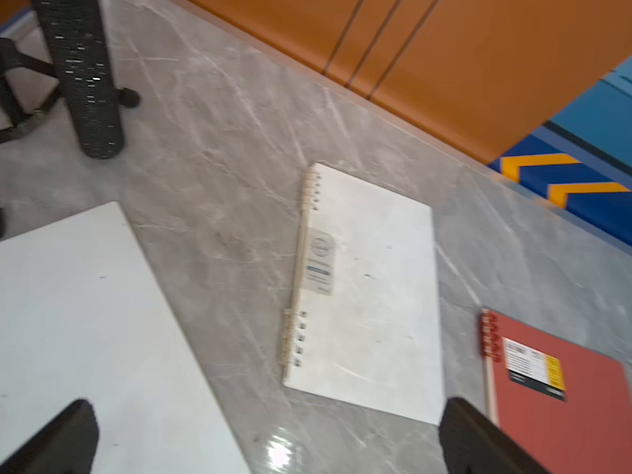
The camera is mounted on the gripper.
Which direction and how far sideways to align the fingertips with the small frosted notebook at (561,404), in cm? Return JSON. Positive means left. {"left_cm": -29.2}
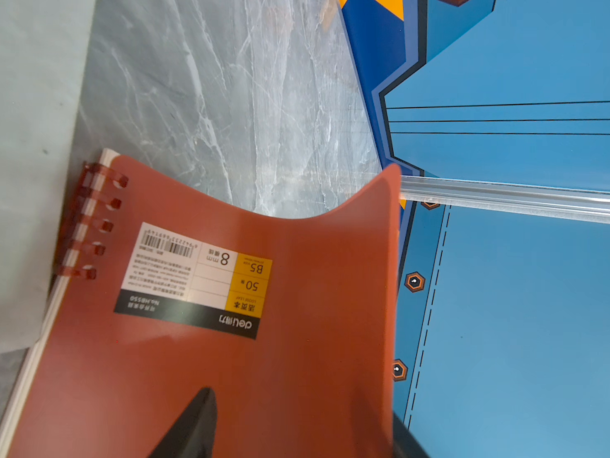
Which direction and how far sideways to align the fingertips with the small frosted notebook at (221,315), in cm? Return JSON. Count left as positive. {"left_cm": 3.4}
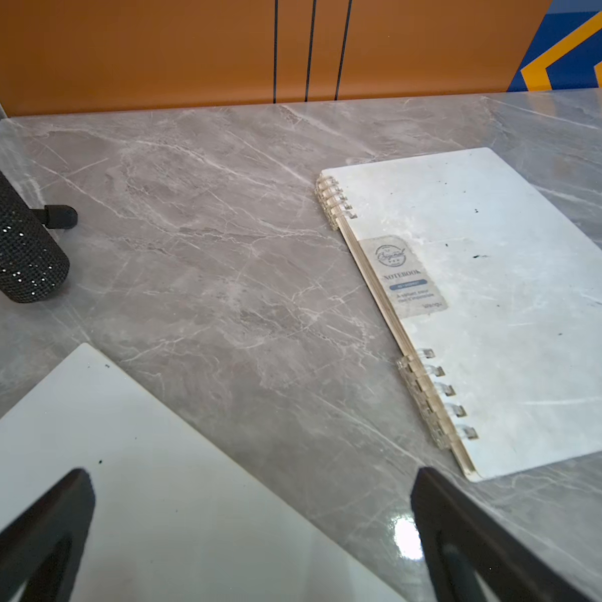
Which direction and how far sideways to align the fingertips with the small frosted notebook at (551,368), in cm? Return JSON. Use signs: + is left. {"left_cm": -15.8}
